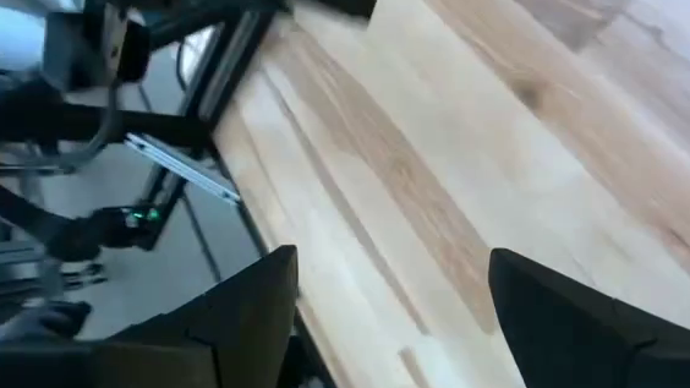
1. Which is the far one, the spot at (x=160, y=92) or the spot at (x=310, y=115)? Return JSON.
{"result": "spot at (x=160, y=92)"}
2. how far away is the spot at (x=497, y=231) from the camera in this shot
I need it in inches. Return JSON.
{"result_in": 11.6}
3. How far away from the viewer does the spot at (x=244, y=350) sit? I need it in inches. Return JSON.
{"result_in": 2.7}
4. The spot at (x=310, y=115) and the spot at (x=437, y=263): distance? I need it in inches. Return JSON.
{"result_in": 8.2}
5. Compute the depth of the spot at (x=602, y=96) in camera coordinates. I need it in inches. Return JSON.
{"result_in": 9.7}
